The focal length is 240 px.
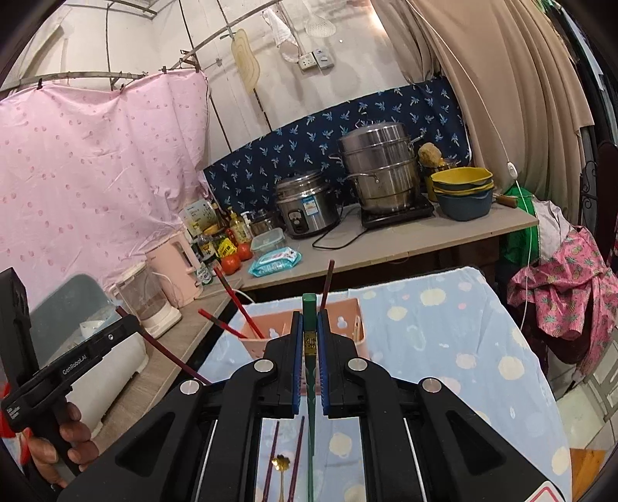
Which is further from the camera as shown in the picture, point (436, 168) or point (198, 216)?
point (198, 216)

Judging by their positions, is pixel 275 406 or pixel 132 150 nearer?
pixel 275 406

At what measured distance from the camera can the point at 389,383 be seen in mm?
67

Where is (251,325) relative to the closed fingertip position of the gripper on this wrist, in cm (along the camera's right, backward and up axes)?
(-10.0, -25.0, -7.3)

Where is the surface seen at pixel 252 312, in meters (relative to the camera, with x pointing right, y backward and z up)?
(-0.170, -0.669, -0.155)

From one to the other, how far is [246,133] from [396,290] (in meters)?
1.211

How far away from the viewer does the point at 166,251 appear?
0.724 meters

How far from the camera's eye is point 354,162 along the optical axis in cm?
80.3

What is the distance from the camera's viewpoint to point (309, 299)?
117 mm

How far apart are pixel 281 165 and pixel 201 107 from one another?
0.646 meters

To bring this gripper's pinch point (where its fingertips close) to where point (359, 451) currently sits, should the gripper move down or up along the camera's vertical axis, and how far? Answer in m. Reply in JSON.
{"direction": "down", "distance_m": 0.231}

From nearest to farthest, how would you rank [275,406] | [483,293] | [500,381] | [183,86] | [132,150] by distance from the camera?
1. [275,406]
2. [500,381]
3. [483,293]
4. [132,150]
5. [183,86]

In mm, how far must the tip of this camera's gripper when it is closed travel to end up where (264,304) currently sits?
585

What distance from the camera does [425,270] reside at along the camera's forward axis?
78.4 cm

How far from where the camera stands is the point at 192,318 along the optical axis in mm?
678

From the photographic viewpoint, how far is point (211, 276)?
3.342 feet

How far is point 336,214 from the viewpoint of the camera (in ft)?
3.458

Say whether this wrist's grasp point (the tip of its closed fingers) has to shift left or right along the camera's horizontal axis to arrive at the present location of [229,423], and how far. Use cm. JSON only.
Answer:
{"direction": "left", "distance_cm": 2.3}

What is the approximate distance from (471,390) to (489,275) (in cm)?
70.1

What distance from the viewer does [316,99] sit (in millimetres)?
1079

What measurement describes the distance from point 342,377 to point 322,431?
12.41 inches

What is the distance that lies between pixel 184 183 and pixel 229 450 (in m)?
1.350

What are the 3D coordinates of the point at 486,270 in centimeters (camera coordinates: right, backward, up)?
(68.8, -75.3, -4.4)

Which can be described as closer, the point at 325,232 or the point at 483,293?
the point at 483,293

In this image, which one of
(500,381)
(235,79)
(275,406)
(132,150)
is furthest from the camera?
(235,79)

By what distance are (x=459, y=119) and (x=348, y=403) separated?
1.223 m

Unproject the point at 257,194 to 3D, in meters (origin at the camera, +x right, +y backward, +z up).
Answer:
(-0.301, -1.308, 0.374)
